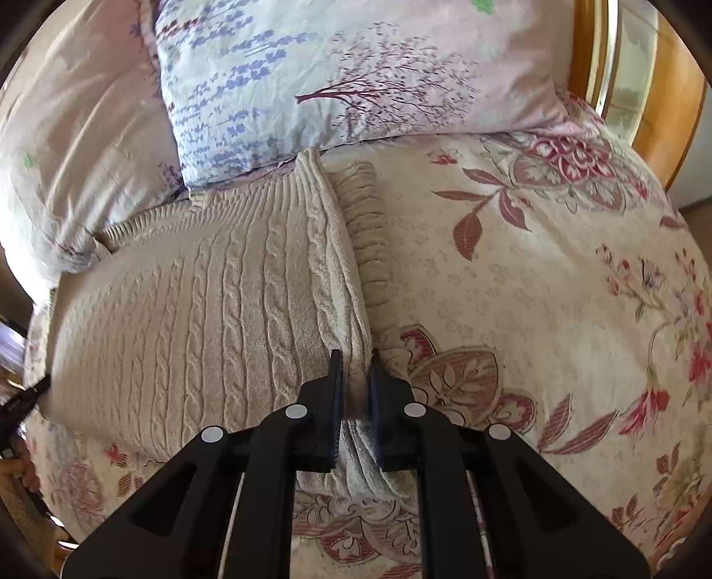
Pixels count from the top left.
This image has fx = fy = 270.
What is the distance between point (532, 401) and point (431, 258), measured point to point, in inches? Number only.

4.0

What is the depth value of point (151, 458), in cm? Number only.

12.0

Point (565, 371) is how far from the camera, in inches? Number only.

4.2

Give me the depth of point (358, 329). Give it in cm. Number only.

12.2

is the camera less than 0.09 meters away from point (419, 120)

No.

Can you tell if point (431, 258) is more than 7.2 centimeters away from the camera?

Yes.

